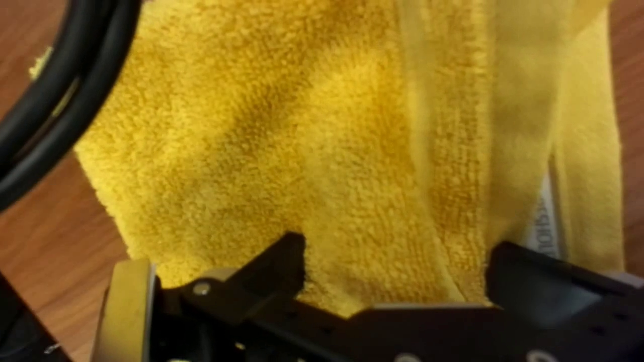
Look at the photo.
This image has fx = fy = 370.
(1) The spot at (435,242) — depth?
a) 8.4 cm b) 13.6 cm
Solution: b) 13.6 cm
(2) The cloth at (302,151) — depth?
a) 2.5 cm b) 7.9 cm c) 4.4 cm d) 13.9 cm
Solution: d) 13.9 cm
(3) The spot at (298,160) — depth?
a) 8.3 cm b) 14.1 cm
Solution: b) 14.1 cm
